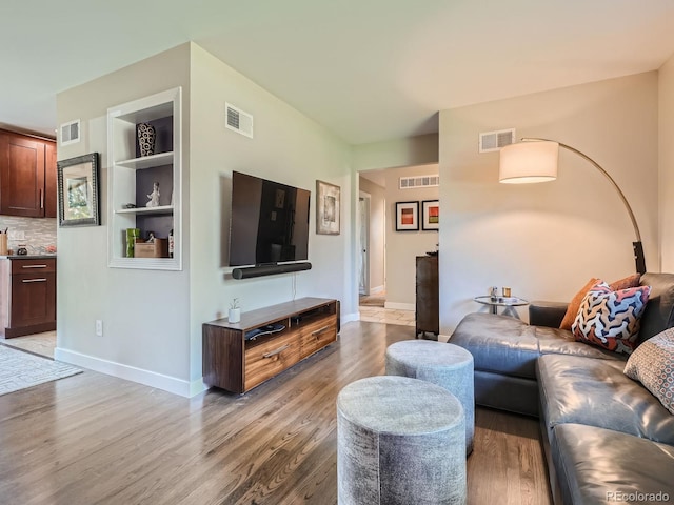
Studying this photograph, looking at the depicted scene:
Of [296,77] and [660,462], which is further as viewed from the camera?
[296,77]

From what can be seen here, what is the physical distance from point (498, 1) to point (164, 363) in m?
3.32

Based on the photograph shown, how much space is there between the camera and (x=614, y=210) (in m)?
3.09

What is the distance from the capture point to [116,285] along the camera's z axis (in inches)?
112

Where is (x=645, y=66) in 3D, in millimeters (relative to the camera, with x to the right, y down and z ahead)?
(2580, -1557, 2857)

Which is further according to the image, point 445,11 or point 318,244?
point 318,244

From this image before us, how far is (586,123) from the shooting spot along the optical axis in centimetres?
316

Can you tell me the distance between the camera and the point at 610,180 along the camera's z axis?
3.05 metres

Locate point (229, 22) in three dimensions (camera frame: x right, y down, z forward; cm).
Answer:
(-70, -150, 223)

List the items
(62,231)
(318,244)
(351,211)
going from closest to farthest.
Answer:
(62,231) → (318,244) → (351,211)

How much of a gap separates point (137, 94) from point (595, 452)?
11.4 ft

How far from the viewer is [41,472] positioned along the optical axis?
1.64 meters

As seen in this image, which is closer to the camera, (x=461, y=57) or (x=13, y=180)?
(x=461, y=57)

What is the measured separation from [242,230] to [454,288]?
2.32m

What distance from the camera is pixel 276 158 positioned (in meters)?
3.42

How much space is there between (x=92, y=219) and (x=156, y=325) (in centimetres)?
119

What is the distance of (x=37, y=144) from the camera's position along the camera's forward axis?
4496 mm

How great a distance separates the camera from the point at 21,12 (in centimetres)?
212

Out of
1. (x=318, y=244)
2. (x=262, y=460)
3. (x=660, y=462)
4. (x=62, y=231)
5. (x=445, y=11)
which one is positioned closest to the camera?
(x=660, y=462)

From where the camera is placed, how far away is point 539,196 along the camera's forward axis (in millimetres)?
3334

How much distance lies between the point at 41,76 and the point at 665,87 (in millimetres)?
5238

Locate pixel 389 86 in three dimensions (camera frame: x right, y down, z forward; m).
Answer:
(0.48, -1.54, 3.17)

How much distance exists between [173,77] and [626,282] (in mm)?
3510
